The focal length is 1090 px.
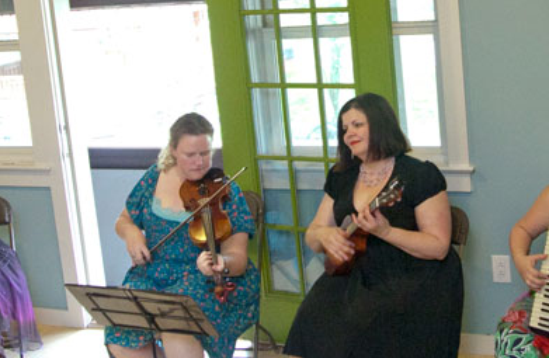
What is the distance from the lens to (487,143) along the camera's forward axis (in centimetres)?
437

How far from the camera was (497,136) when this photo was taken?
14.3 feet

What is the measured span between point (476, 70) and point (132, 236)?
1.49 meters

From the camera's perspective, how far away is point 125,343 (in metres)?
4.04

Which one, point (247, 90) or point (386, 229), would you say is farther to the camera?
point (247, 90)

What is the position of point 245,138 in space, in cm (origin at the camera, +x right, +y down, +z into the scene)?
(-13, -17, 467)

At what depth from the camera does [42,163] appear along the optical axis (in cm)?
519

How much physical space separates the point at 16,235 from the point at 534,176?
255cm

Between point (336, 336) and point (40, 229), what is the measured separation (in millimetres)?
2011

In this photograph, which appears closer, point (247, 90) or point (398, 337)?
point (398, 337)

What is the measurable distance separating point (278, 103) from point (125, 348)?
4.14 feet

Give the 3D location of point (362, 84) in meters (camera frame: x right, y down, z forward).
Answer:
(0.35, -0.37, 4.36)

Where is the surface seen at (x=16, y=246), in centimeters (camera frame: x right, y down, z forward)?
(-130, 34, 539)

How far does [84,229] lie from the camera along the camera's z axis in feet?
17.3

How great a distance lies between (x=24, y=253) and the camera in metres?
5.39

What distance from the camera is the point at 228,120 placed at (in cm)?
469

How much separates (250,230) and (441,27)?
43.6 inches

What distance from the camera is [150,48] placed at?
10151mm

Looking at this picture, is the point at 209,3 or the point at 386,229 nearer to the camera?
the point at 386,229

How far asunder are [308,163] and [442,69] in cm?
70

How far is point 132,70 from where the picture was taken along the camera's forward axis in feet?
33.5
